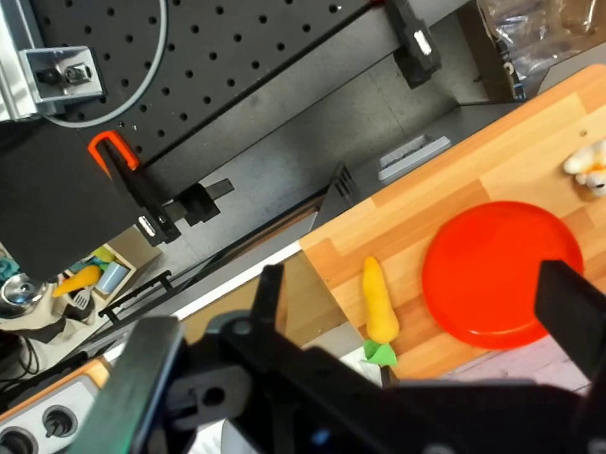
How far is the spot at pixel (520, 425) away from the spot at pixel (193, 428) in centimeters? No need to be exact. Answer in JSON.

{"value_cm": 7}

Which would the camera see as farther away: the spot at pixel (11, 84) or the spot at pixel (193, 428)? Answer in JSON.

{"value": "spot at pixel (11, 84)"}

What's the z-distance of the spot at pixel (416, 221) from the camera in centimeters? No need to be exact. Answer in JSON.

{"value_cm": 55}

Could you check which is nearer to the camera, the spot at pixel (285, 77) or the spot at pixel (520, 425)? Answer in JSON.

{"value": "spot at pixel (520, 425)"}

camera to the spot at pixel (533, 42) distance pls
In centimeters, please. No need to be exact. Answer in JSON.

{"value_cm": 87}

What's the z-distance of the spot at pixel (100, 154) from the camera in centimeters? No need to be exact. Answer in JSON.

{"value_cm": 42}

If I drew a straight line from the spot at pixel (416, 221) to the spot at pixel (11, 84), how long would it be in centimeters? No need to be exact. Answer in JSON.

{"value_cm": 42}

